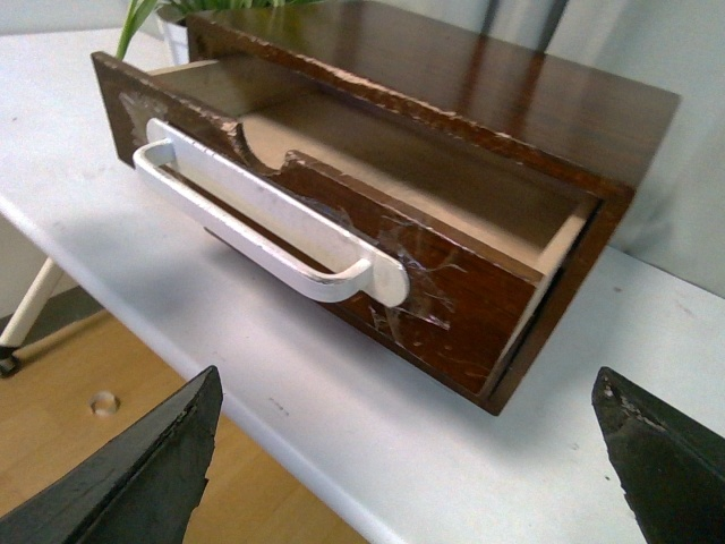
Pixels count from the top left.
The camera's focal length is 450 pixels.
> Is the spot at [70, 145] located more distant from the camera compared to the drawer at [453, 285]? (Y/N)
Y
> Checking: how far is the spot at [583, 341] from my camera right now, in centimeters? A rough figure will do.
45
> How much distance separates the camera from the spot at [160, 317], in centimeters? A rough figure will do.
39
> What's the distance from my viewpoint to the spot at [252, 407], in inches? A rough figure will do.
13
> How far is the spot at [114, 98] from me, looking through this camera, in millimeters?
309
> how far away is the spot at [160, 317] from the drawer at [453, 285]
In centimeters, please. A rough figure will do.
29
